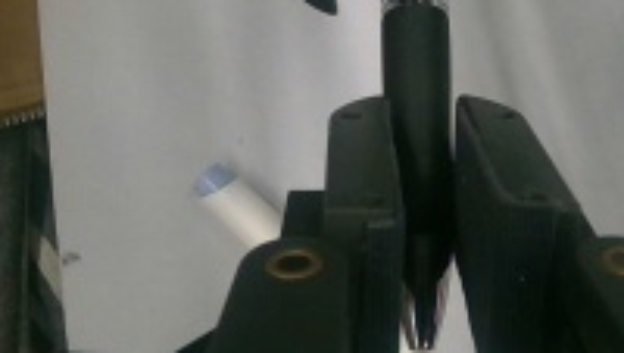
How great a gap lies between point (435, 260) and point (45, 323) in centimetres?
18.5

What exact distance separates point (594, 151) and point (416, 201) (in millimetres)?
120

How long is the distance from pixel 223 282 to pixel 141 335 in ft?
0.087

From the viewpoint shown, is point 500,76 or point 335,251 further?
point 500,76

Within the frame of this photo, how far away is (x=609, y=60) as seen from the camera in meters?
0.194

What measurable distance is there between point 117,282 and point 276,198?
5.1 cm

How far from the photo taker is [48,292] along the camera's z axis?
24.1cm

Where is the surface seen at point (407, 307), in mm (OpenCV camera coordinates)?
(13, 17, 93)

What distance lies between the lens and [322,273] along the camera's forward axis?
0.066m

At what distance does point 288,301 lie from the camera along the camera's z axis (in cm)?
6.2

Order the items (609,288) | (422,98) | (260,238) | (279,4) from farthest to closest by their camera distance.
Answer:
(279,4), (260,238), (422,98), (609,288)

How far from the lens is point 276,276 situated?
0.067 metres

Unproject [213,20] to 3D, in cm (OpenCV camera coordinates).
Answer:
(-3.0, -4.8, 20.7)

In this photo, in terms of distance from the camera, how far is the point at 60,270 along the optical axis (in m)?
0.202

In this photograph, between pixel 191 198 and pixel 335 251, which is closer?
pixel 335 251

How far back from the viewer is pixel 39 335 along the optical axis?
0.238 metres

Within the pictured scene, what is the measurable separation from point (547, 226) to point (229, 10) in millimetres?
155

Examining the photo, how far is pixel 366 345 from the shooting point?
0.245ft

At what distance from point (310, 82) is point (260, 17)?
0.087 ft

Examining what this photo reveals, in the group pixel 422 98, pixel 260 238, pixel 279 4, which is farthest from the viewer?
pixel 279 4

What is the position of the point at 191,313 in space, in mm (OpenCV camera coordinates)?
(-33, 38, 196)

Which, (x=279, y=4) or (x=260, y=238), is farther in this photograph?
(x=279, y=4)

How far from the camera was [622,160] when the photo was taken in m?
0.190
